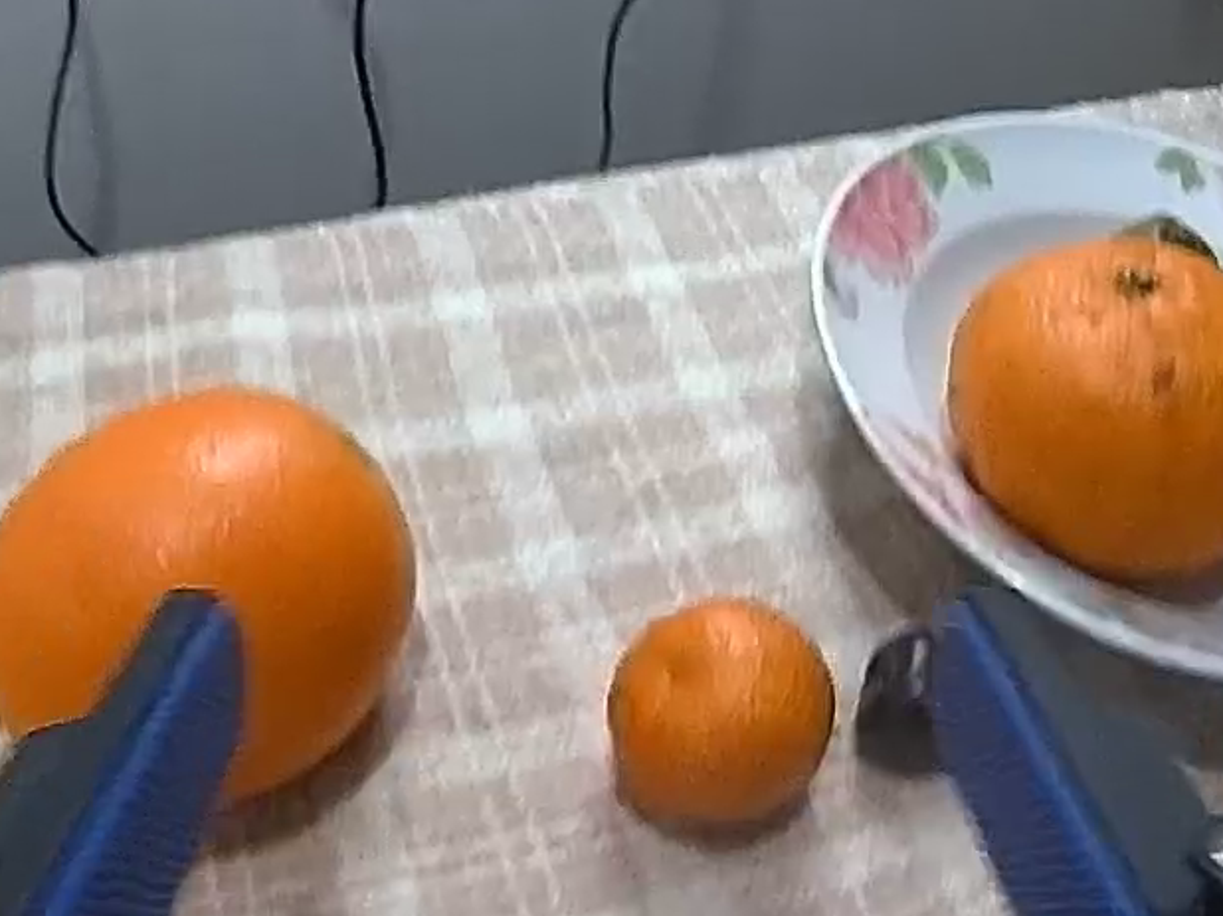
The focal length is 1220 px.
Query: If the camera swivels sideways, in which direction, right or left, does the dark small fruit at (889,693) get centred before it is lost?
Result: Right
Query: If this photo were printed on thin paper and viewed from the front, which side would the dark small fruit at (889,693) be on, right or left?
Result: Right
